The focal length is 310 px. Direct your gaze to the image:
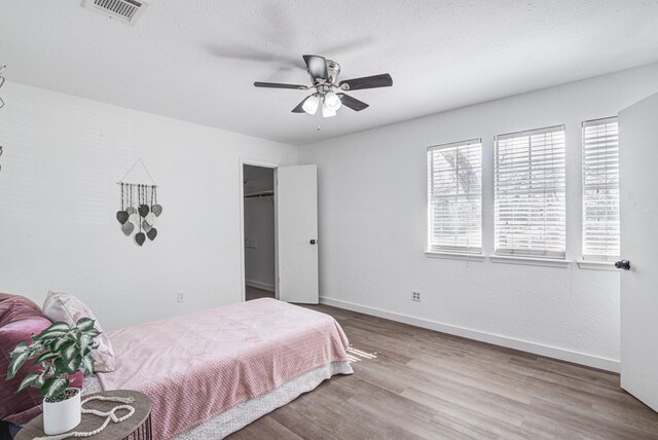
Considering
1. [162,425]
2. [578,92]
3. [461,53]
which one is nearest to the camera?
[162,425]

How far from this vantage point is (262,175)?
20.0 ft

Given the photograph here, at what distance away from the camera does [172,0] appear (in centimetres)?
171

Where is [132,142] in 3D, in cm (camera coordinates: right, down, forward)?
(-217, -85, 339)

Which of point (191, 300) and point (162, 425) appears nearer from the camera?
point (162, 425)

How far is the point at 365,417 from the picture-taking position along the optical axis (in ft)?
6.73

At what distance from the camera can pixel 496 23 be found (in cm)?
194

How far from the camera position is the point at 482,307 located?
330 centimetres

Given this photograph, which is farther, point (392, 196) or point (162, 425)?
point (392, 196)

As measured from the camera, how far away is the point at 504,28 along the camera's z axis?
1992 mm

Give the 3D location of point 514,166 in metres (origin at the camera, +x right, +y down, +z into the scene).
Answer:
(1.87, -0.54, 3.11)

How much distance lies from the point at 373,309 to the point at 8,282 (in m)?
3.78

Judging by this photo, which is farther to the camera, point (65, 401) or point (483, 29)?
point (483, 29)

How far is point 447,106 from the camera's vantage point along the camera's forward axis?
3.37 metres

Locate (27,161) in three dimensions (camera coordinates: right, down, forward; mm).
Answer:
(-2707, -521, 2766)

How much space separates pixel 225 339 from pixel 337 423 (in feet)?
3.07

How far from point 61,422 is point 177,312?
2.73 metres

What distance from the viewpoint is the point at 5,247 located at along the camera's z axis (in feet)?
8.71

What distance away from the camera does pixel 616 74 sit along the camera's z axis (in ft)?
8.53

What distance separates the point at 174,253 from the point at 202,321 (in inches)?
57.3

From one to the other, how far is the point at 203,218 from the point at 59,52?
213 centimetres

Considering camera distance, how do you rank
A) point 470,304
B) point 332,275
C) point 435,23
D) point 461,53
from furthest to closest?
point 332,275
point 470,304
point 461,53
point 435,23

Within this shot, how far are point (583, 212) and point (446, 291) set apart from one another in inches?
59.5
